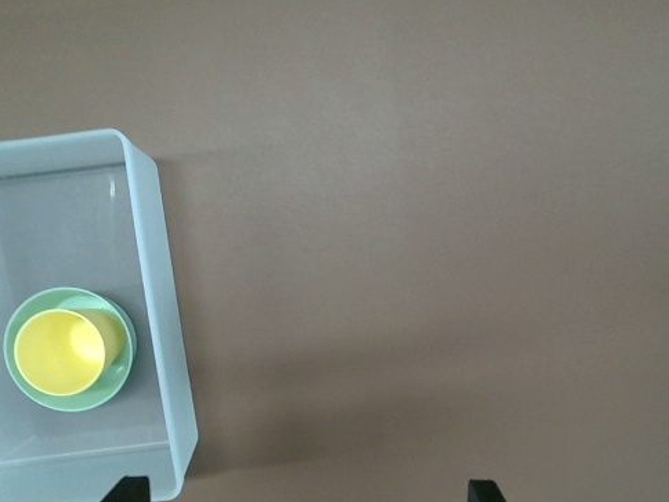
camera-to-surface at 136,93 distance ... 54.2 cm
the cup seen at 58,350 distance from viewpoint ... 48.6 cm
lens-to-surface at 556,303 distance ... 55.5 cm
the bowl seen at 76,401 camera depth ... 50.6 cm
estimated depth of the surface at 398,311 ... 55.4 cm
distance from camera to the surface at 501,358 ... 55.7 cm
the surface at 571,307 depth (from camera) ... 55.6 cm
